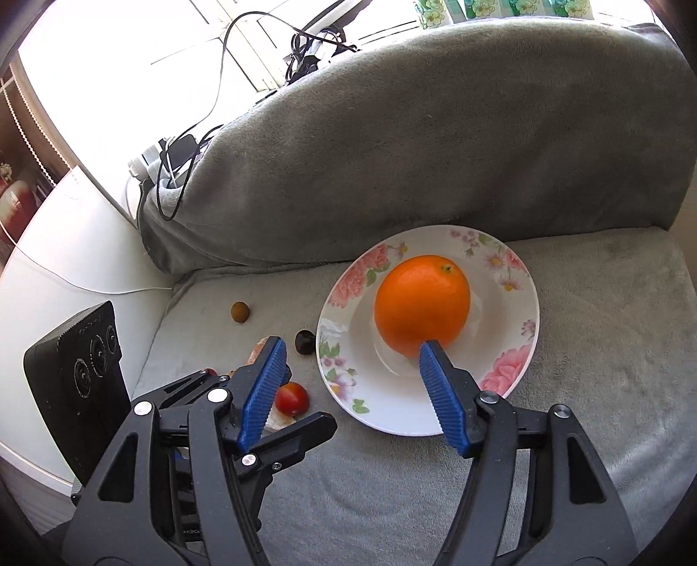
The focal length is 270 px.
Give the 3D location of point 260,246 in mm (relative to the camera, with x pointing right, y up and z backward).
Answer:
(-115, 37, -328)

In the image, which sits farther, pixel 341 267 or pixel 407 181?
pixel 341 267

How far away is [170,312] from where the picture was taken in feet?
1.54

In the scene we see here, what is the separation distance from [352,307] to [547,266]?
0.18 m

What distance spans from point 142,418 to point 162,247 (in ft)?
1.61

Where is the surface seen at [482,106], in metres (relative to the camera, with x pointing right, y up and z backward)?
(0.087, 0.111, -0.135)

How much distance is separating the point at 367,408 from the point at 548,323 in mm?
151

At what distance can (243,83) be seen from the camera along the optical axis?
2.448 ft

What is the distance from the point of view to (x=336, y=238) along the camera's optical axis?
288 millimetres

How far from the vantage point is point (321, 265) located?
0.33 m

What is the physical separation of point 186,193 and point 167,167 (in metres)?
0.11

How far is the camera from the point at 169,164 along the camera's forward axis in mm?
289

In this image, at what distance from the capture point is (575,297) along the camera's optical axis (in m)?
0.16

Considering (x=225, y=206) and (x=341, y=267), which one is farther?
(x=341, y=267)

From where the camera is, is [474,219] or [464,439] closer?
[464,439]

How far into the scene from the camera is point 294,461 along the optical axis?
103 mm

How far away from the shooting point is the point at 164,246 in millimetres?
430
